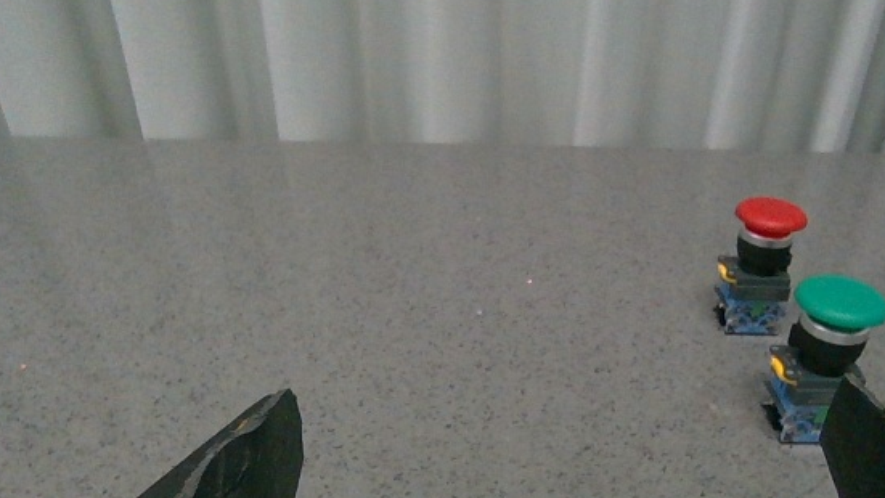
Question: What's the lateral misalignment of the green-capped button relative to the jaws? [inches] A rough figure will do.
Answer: 5 to the right

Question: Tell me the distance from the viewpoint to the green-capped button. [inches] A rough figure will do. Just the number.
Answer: 11

